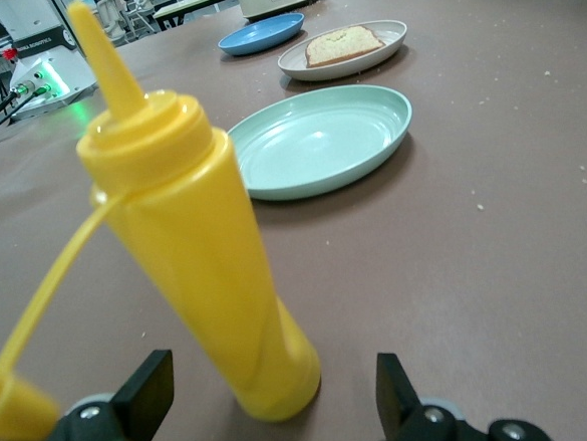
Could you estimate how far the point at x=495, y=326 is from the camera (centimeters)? About 19.1cm
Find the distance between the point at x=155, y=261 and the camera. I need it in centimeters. About 12.0cm
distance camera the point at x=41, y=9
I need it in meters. About 0.890m
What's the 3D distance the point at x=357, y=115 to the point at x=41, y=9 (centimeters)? About 87.8cm
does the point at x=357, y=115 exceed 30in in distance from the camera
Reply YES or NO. NO
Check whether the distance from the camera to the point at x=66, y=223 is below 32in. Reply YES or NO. YES
